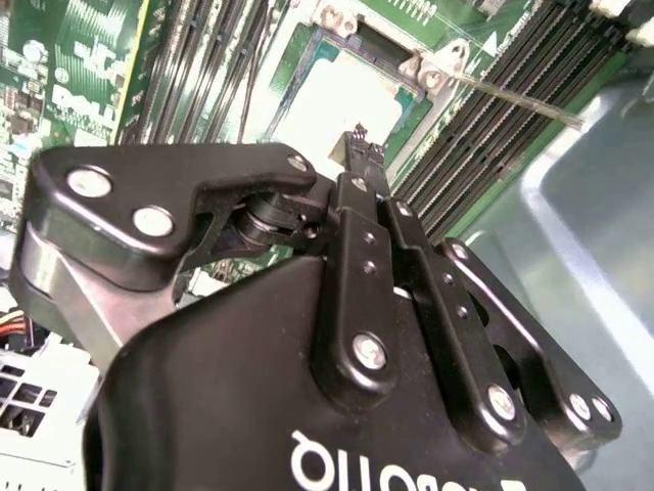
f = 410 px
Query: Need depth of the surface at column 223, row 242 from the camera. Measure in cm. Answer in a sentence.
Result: The depth of the surface at column 223, row 242 is 11.7 cm.
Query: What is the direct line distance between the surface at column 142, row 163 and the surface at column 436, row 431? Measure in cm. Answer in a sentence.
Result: The vector from the surface at column 142, row 163 to the surface at column 436, row 431 has a length of 7.7 cm.
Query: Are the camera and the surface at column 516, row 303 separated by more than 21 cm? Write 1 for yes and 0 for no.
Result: 0
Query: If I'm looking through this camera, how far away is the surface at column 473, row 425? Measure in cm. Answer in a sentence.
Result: The surface at column 473, row 425 has a depth from the camera of 7.0 cm.
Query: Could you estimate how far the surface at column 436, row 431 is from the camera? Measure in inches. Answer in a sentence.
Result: The camera sees the surface at column 436, row 431 at a depth of 2.8 in.
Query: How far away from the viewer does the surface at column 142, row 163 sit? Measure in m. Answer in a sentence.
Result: The z-distance from the camera to the surface at column 142, row 163 is 0.083 m.
